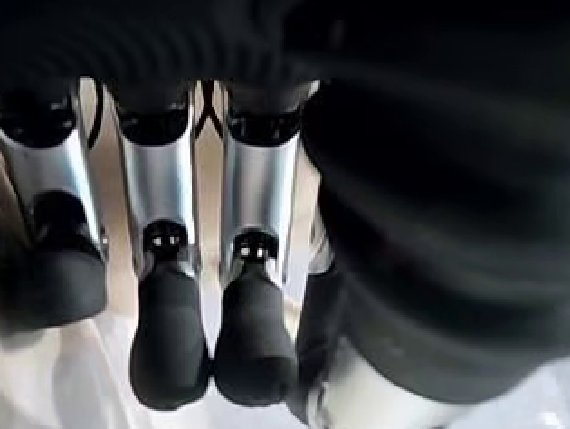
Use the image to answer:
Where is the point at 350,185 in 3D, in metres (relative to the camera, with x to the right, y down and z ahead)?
(0.008, -0.003, 0.072)

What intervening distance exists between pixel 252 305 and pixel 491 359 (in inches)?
2.83

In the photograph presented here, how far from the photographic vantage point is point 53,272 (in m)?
0.11

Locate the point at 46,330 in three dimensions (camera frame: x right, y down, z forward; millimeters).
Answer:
(-52, 25, 117)

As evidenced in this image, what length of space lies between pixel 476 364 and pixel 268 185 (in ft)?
0.23

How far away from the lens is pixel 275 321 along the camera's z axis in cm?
13.5

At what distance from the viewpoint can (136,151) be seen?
131 millimetres

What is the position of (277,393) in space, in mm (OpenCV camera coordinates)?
(-1, 40, 123)

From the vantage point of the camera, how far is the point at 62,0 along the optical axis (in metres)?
0.07

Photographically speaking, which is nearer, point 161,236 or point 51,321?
point 51,321

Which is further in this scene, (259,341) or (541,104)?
(259,341)

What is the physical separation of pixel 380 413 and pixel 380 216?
1.69 inches

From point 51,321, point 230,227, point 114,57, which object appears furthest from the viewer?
point 230,227

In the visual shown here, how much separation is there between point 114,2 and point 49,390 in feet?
0.27

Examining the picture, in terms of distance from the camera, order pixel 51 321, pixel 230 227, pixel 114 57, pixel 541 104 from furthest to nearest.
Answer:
pixel 230 227 → pixel 51 321 → pixel 114 57 → pixel 541 104

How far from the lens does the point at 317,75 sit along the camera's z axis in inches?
2.72

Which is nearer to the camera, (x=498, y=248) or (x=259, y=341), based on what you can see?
(x=498, y=248)

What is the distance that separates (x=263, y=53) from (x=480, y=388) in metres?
0.05

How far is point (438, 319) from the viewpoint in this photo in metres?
0.07

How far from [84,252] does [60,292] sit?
0.037ft

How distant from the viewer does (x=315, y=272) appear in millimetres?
105

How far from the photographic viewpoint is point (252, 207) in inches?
5.41

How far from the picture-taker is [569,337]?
0.07 metres
